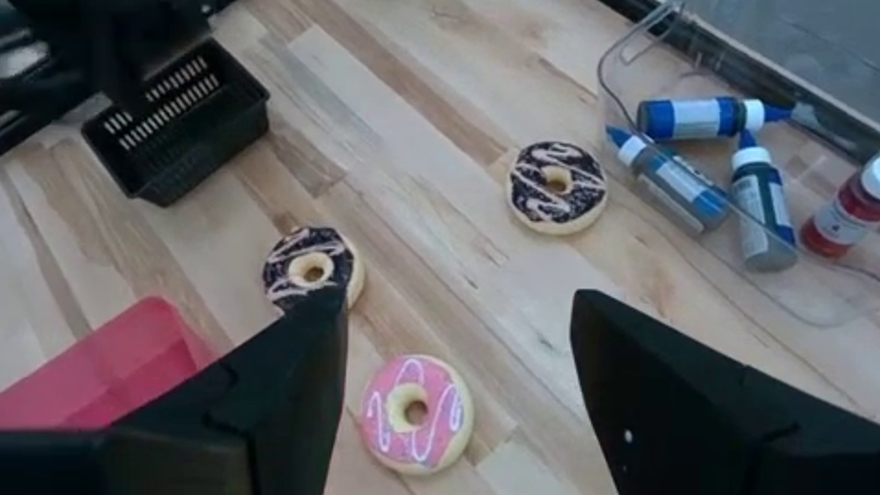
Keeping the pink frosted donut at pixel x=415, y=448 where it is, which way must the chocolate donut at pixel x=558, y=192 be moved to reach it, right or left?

left

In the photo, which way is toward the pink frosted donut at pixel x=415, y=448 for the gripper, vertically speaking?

down

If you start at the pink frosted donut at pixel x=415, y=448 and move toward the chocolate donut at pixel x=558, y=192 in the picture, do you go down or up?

up

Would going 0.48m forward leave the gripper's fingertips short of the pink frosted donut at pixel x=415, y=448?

no

